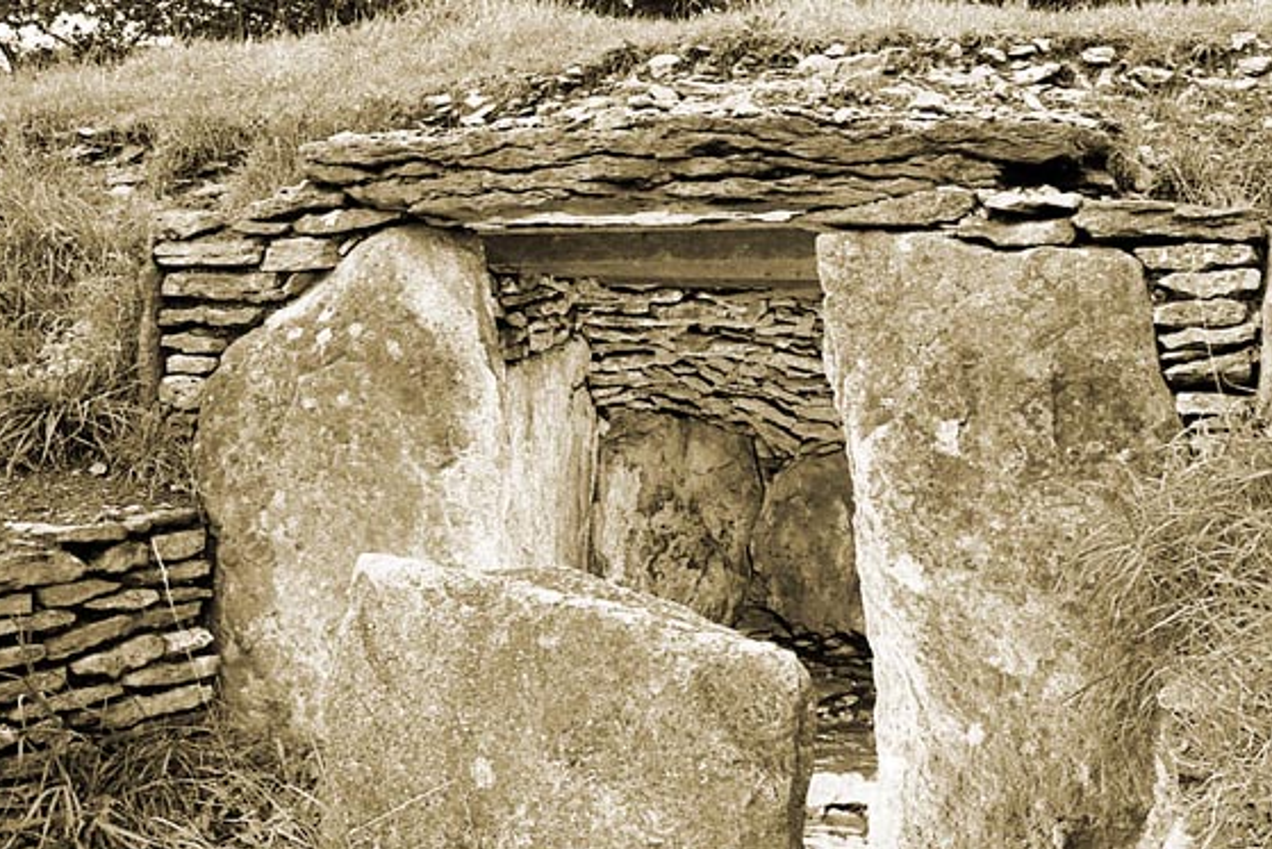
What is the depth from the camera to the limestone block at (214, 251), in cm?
463.7
